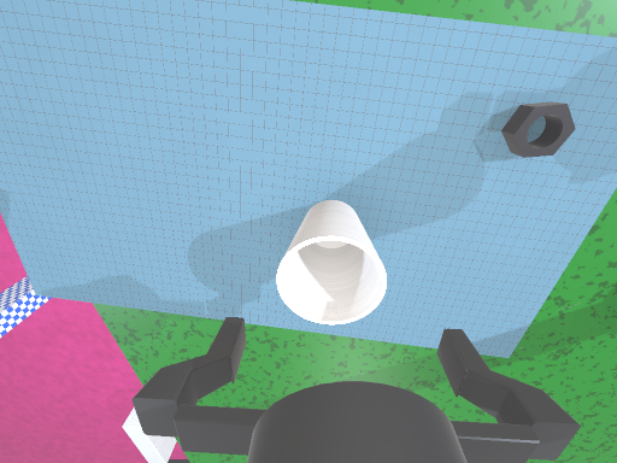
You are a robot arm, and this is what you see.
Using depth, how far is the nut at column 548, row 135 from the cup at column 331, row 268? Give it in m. around 0.178m
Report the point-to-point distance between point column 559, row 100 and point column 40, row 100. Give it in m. around 0.373m
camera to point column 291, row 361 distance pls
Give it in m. around 0.336m
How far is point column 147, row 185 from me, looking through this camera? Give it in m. around 0.247m
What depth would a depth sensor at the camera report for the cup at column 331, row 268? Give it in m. around 0.236m
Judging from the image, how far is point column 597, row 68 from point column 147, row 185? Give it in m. around 0.332m
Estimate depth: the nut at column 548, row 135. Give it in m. around 0.199m
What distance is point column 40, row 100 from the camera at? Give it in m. around 0.221m
